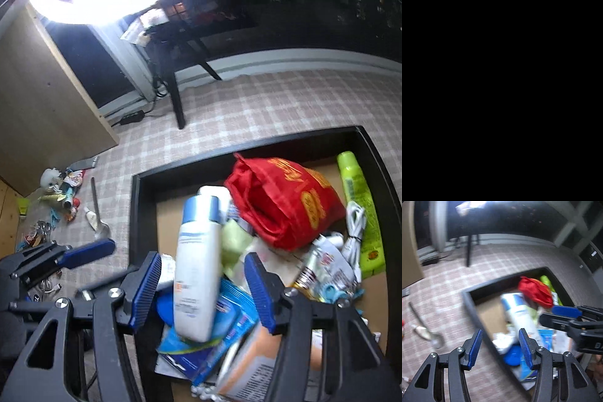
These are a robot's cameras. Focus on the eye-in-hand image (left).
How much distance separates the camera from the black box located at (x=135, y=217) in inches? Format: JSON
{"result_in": 8.5}
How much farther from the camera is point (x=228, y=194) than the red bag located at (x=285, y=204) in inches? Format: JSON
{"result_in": 1.7}
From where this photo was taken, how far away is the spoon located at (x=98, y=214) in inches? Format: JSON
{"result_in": 12.0}
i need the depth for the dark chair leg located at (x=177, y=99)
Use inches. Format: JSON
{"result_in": 11.0}
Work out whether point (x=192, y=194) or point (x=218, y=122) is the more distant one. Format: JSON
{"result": "point (x=218, y=122)"}
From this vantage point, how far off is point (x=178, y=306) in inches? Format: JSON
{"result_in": 6.0}
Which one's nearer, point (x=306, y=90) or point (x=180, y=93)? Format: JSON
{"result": "point (x=306, y=90)"}
